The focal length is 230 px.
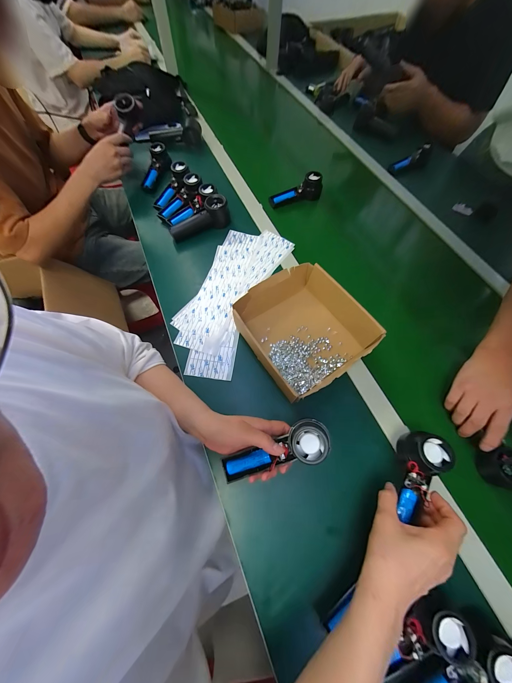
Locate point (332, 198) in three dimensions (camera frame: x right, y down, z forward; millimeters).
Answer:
(427, -796, 1274)

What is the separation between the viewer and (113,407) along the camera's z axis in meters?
0.256

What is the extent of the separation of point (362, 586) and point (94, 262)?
3.404 feet

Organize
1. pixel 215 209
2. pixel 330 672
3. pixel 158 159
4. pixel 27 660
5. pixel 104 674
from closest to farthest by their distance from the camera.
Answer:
pixel 27 660 → pixel 104 674 → pixel 330 672 → pixel 215 209 → pixel 158 159

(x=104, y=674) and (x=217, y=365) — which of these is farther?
(x=217, y=365)

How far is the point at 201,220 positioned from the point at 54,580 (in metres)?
0.642

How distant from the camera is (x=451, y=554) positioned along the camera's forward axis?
25.2cm

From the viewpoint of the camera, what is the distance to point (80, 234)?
0.777 metres

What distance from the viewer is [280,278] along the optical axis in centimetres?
48.2

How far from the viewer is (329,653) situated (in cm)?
22.1

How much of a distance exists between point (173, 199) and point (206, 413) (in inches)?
22.89

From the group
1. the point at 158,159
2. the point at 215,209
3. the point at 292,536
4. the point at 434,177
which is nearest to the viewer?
the point at 292,536

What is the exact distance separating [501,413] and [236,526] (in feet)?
1.523

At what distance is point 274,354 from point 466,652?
0.441 meters

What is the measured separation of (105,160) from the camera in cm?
58.7

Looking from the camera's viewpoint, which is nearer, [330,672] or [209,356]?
[330,672]

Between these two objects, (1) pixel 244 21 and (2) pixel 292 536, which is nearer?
(2) pixel 292 536

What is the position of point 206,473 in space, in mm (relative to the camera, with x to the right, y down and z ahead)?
(-87, 234, 405)

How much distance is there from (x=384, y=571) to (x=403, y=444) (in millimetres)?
173

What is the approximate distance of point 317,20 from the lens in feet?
4.134

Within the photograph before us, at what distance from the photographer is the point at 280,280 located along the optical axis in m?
0.485

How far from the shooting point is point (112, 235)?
832mm

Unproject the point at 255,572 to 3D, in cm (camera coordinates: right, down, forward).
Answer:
(-0.1, 34.2, 33.8)
